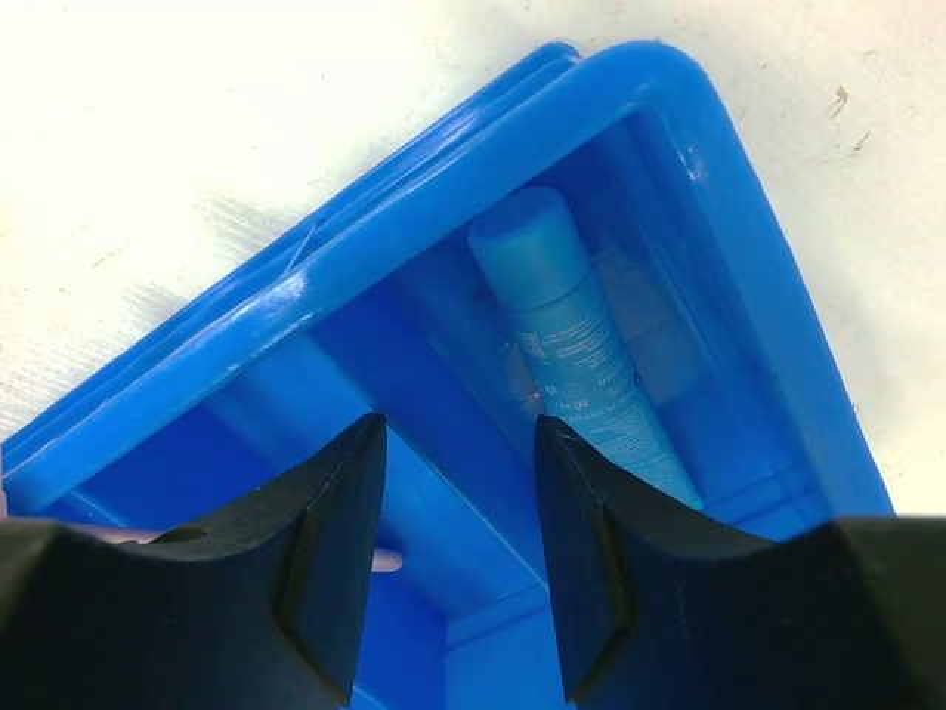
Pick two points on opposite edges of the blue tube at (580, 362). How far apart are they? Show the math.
Physical size ≈ 3.0 cm
Opposite edges: (537, 382), (623, 343)
Apparent size = sqrt((623 - 537)^2 + (382 - 343)^2) = 94 px
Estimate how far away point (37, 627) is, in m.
0.033
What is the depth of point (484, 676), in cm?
25.3
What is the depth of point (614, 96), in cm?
8.9
